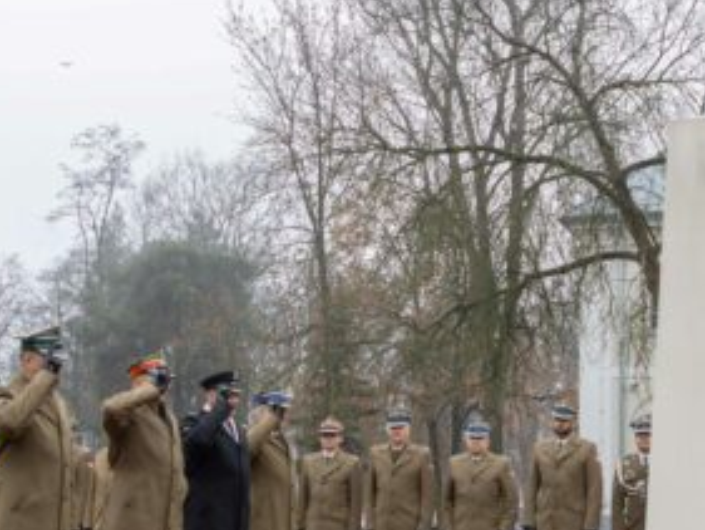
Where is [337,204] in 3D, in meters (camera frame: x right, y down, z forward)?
(-0.27, -1.13, 24.18)

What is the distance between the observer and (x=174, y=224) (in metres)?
49.7

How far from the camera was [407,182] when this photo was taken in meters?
23.0

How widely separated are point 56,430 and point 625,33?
17.6 metres

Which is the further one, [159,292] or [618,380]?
[159,292]

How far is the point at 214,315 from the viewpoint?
3877cm

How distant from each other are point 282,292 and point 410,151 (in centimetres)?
649

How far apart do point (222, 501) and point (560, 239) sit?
16314mm

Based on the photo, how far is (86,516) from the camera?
14.1m

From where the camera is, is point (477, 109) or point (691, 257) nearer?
point (691, 257)

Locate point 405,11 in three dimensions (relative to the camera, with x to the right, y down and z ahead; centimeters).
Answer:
(106, -498, 2534)

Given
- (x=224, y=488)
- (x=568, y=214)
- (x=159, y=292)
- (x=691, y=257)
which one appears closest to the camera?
(x=691, y=257)

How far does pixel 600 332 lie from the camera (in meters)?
25.5

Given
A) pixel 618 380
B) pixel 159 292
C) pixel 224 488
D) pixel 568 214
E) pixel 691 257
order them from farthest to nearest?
pixel 159 292, pixel 618 380, pixel 568 214, pixel 224 488, pixel 691 257

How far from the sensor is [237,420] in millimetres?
9009

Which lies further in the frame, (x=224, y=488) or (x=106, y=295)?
(x=106, y=295)

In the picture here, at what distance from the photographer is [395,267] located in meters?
23.5

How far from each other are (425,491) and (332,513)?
938 millimetres

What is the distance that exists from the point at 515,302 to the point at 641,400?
310 inches

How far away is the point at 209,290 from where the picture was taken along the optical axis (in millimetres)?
44208

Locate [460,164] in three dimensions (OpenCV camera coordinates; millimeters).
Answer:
(2040, -1881, 24052)

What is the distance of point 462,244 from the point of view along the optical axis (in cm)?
2266

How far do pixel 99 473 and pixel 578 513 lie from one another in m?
4.80
